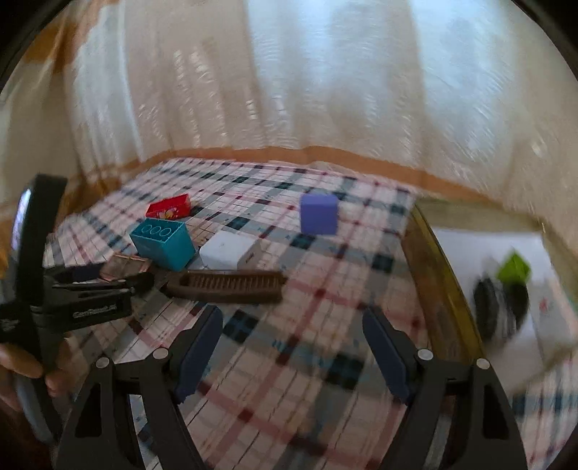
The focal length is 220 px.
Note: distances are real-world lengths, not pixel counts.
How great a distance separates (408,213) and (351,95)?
0.198m

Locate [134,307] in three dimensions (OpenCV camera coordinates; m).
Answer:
(-0.150, 0.056, 0.168)

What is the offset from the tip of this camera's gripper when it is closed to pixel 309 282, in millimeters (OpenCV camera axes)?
(14, -8, 59)

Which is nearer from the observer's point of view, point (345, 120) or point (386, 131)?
point (386, 131)

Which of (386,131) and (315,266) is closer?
(315,266)

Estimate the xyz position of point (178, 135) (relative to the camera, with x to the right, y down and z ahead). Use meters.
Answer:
(-0.290, -0.294, 0.464)

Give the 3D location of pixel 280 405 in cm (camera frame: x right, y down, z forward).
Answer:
(-0.7, 9.6, 11.2)

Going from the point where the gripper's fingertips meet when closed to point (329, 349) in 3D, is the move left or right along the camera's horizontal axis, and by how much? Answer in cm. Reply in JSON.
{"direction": "right", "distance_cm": 2.5}

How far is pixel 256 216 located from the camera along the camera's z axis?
26.8cm

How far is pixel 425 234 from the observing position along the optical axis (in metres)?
0.161

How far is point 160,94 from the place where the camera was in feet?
1.274

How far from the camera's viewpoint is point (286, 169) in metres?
0.369

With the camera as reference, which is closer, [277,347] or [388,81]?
[277,347]

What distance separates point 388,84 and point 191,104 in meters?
0.409

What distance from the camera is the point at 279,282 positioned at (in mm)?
177

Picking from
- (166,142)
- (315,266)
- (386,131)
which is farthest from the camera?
(166,142)

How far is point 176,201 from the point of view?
0.280m

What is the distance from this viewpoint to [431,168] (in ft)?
0.928

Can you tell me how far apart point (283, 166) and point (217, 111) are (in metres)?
0.198

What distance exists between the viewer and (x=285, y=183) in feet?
1.099

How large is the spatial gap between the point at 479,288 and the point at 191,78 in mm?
586

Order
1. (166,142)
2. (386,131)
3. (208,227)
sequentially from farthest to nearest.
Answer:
(166,142)
(386,131)
(208,227)

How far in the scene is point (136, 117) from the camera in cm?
42.9

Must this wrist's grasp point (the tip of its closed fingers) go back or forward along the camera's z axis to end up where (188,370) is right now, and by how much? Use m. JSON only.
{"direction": "back", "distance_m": 0.062}

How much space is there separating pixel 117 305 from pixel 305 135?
367 mm

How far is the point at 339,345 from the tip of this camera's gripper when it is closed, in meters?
0.046

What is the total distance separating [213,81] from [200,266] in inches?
15.09
